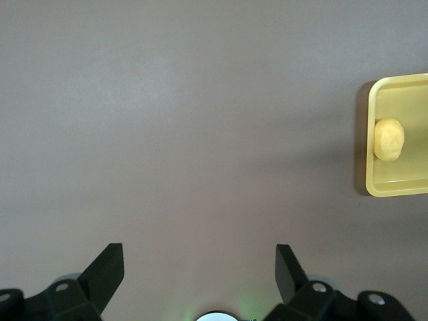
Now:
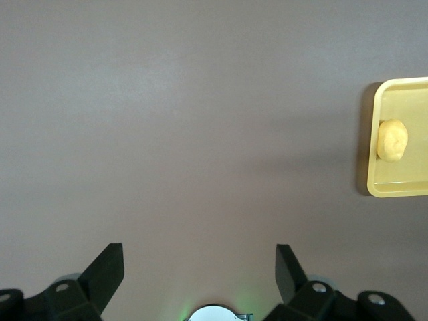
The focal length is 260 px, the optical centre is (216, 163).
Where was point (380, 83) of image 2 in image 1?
[374, 82]
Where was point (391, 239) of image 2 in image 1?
[393, 239]
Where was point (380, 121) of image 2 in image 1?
[376, 120]
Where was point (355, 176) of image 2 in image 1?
[353, 176]
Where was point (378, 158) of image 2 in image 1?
[375, 158]
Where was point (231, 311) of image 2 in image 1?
[233, 317]
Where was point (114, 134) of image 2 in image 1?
[110, 143]
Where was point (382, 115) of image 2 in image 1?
[377, 114]
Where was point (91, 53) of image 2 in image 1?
[84, 64]
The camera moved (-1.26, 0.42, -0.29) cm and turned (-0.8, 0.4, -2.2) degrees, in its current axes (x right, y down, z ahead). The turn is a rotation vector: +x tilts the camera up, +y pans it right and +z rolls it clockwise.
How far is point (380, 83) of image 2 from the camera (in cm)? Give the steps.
Match in image 1: (374, 82)
Lens distortion: small
Corrected for the turn = (374, 82) rotated by (0.8, -0.4, 2.2) degrees = (375, 84)
Disparity in x = 375 - 380 = -5 px, too small to triangulate
Depth ≈ 55.6 cm
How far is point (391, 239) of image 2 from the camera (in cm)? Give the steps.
Match in image 1: (393, 239)
Lens distortion: small
Corrected for the turn = (393, 239) rotated by (0.8, -0.4, 2.2) degrees = (387, 241)
Disparity in x = 387 - 391 = -4 px, too small to triangulate
Depth ≈ 63.7 cm
